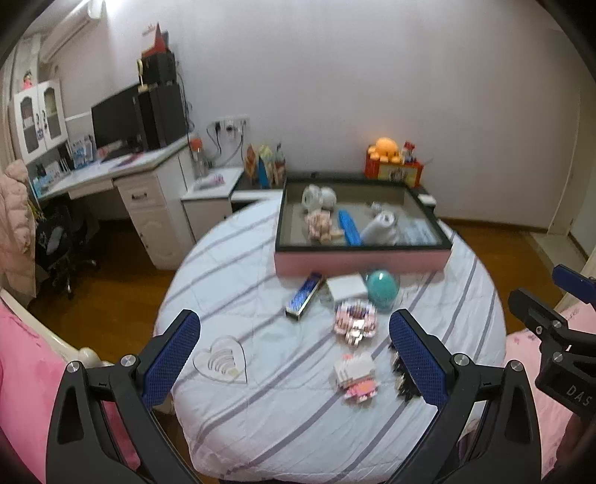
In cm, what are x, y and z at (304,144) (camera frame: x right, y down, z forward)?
(7.4, -63.1, 134.0)

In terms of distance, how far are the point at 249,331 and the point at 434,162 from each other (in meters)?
1.65

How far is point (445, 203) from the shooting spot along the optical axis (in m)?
1.52

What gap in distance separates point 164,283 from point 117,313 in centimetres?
38.2

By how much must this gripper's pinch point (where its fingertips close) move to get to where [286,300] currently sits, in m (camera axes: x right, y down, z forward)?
(-0.008, 0.040, 0.176)

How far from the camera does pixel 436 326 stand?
252 mm

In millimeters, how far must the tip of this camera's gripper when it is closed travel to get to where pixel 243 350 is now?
159

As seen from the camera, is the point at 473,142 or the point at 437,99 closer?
the point at 437,99

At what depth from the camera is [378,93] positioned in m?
1.09

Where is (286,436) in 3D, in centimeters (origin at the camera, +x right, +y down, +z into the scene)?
(-0.6, 18.9, 16.9)

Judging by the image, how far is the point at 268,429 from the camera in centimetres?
17.5

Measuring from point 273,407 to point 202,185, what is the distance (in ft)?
4.20

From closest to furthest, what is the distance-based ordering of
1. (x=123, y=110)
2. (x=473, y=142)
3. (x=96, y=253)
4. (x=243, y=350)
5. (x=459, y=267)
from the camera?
(x=243, y=350) < (x=459, y=267) < (x=123, y=110) < (x=473, y=142) < (x=96, y=253)

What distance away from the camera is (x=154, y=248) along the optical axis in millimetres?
1230

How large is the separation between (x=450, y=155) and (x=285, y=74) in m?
1.25

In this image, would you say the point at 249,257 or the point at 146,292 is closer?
the point at 249,257

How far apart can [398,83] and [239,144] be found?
108.2 cm

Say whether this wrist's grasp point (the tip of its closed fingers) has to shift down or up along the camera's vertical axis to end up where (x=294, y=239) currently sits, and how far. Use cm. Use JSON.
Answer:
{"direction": "up", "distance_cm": 4.5}

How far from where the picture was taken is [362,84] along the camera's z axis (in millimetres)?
1068

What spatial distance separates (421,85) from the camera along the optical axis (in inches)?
39.58

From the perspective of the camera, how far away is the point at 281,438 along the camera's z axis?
0.17m

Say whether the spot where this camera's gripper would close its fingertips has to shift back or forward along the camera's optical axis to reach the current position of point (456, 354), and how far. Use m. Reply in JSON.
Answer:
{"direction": "back", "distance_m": 0.068}

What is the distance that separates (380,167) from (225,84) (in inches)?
41.47

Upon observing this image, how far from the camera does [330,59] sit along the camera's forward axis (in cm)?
98.1

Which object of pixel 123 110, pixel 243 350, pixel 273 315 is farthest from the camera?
pixel 123 110

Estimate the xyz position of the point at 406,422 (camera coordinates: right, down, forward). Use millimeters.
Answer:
(120, 187, 165)
